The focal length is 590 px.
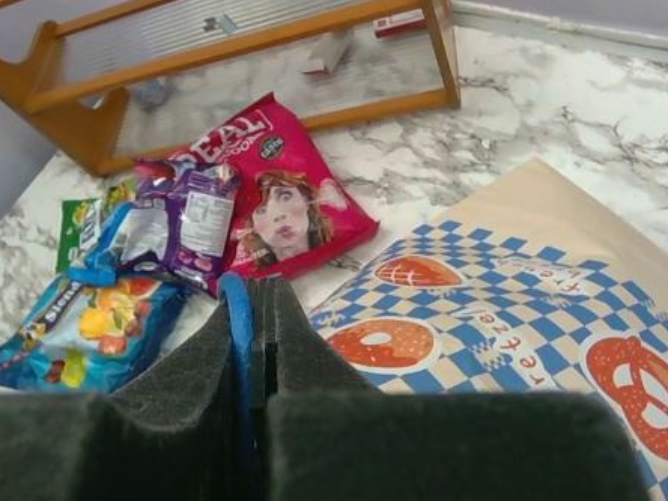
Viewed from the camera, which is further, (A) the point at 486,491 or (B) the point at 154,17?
(B) the point at 154,17

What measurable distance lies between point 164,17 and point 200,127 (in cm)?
16.3

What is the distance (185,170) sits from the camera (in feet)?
2.000

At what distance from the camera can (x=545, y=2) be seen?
658 mm

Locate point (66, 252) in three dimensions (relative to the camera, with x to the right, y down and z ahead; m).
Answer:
(-0.315, 0.002, 0.677)

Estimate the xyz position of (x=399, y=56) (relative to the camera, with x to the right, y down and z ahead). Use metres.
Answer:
(0.079, -0.234, 0.709)

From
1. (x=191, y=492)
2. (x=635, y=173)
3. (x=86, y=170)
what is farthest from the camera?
(x=86, y=170)

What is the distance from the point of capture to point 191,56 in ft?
1.932

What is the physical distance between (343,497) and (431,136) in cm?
63.5

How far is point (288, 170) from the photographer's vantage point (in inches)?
23.88

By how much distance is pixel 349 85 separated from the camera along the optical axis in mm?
716

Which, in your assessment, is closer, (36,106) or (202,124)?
(36,106)

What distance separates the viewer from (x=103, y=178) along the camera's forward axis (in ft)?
2.600

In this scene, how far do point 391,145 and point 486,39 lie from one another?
170 mm

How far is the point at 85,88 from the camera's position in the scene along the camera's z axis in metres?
0.630

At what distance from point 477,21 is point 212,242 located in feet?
1.345

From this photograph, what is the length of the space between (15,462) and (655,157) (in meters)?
0.610

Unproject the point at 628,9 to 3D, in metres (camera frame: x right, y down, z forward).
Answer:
(0.299, -0.245, 0.608)

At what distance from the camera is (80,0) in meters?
0.819

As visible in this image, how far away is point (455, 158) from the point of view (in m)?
0.619

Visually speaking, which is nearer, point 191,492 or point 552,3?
point 191,492

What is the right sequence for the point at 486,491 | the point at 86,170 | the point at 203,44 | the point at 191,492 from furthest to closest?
the point at 86,170 > the point at 203,44 > the point at 191,492 > the point at 486,491

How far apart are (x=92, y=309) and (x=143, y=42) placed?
29.8cm
